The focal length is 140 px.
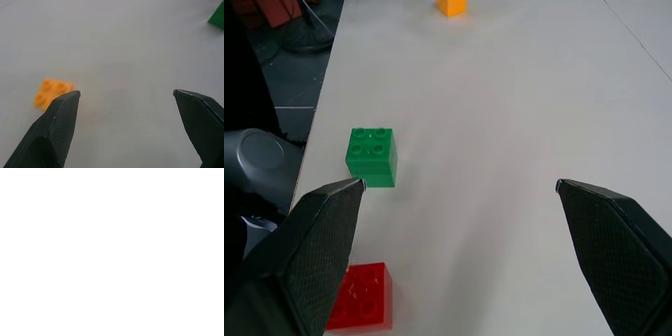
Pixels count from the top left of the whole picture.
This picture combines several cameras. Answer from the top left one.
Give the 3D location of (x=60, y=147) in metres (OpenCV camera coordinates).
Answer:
(-0.024, 0.029, 0.064)

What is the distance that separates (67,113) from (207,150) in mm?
72

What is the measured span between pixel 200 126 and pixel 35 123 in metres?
0.080

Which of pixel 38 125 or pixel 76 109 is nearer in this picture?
pixel 38 125

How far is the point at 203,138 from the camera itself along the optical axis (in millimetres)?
68

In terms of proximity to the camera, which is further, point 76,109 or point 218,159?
point 76,109

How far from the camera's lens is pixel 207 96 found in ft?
0.246

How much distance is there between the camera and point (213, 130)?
6.2 centimetres

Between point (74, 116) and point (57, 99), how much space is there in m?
0.019

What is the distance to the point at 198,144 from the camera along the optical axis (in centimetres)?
7.1

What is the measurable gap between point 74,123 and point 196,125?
7.0 centimetres

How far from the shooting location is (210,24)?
0.667 ft

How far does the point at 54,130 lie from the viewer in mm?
60

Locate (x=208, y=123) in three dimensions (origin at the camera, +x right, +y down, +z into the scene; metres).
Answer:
(0.046, 0.019, 0.065)

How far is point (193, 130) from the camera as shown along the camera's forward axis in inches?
2.96

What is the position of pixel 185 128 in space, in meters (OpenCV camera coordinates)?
(0.045, 0.027, 0.084)

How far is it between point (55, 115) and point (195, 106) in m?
0.073

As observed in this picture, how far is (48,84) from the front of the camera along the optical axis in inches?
5.43

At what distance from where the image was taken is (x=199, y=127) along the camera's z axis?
0.071 m
